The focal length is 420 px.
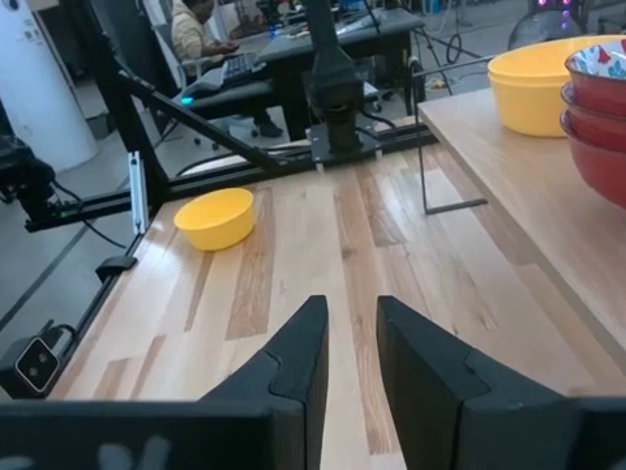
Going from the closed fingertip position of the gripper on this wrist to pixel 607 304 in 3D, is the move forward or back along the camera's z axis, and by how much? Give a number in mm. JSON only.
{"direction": "forward", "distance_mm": 84}

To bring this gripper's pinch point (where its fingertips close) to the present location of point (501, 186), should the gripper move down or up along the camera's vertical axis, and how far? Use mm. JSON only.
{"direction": "up", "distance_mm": 54}

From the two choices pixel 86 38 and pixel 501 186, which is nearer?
pixel 501 186

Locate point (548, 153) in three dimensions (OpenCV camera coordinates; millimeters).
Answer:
(180, -63, 324)

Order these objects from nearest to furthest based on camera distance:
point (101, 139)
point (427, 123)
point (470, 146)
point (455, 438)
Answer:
point (455, 438)
point (470, 146)
point (427, 123)
point (101, 139)

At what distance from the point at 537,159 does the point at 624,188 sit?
12.3 centimetres

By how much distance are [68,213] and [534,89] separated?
82.0 cm

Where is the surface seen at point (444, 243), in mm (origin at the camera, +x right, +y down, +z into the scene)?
(156, 10, 505)

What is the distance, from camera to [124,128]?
28.87 inches

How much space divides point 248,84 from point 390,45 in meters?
0.418

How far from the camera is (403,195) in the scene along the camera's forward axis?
62.5 centimetres

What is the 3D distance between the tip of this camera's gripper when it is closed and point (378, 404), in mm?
266

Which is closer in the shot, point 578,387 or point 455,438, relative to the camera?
point 455,438

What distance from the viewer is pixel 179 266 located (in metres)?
0.592

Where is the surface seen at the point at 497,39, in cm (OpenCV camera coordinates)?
(167.7, -177.3, 384.1)

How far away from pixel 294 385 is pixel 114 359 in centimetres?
46.3

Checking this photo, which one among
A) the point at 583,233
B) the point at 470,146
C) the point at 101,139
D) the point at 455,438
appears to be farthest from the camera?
the point at 101,139

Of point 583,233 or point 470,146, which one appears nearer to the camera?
point 583,233

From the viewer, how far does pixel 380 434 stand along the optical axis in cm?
32.1

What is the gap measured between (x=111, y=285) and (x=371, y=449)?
17.06 inches

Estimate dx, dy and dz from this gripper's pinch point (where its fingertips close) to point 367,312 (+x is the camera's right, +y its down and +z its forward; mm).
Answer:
(46, 60, 326)

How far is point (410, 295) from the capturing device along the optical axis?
17.48 inches

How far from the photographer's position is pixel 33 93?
3.426 metres

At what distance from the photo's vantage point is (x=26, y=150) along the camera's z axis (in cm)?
74.5

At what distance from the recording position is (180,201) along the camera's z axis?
78.6cm

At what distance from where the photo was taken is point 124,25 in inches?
128.08

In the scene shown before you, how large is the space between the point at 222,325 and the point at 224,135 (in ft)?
1.317
